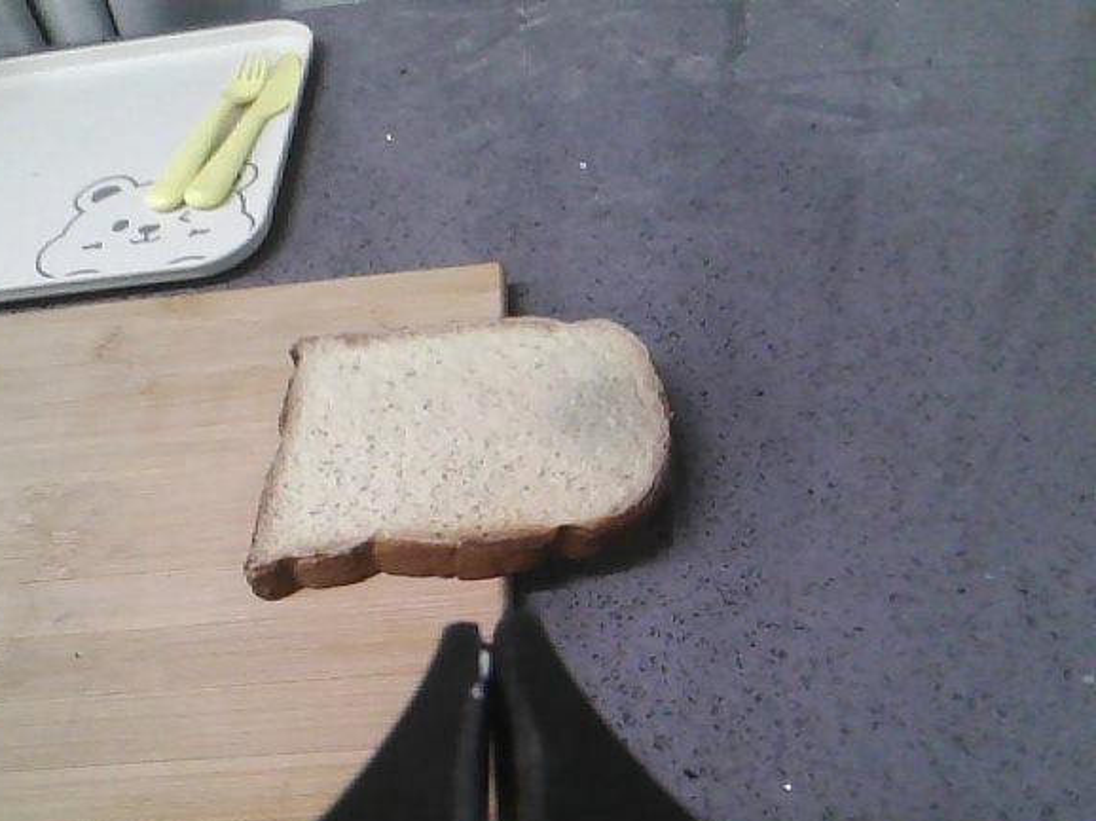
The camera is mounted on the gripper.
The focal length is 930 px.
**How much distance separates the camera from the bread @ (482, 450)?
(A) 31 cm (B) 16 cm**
A

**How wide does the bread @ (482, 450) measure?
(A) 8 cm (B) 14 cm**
B

